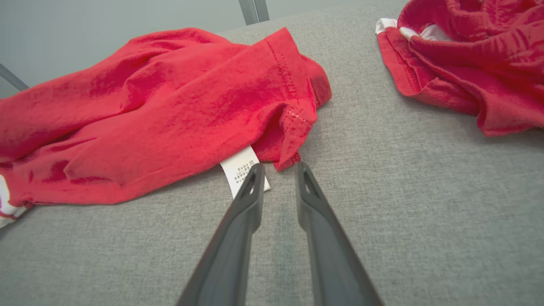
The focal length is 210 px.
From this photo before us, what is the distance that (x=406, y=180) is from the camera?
0.122 meters

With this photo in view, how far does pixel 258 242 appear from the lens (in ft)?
0.399

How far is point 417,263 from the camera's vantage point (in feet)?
0.329

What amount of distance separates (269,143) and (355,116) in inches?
2.76

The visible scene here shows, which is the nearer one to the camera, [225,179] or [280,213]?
[280,213]

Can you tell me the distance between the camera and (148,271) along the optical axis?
12.7cm

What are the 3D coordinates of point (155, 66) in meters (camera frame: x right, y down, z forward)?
(-0.102, -0.075, 0.183)

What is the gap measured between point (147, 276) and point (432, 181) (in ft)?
0.588

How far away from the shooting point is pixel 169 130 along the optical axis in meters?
0.144

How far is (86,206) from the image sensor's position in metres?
0.163

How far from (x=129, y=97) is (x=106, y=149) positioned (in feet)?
0.239

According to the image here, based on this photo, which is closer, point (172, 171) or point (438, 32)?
point (172, 171)

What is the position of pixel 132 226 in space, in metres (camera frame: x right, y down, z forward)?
(-0.097, 0.053, 0.146)

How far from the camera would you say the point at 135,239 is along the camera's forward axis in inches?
5.52

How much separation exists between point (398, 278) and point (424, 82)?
0.449 ft

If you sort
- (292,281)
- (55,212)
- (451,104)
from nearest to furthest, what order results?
(292,281)
(451,104)
(55,212)

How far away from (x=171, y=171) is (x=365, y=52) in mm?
205

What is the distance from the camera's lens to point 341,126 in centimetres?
15.5

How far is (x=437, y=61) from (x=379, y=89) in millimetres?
43

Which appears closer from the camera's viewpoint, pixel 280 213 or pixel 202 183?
pixel 280 213

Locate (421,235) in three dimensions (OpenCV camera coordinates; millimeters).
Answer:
(78, 43, 106)

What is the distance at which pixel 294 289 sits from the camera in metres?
0.106

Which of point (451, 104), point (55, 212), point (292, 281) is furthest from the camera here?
point (55, 212)
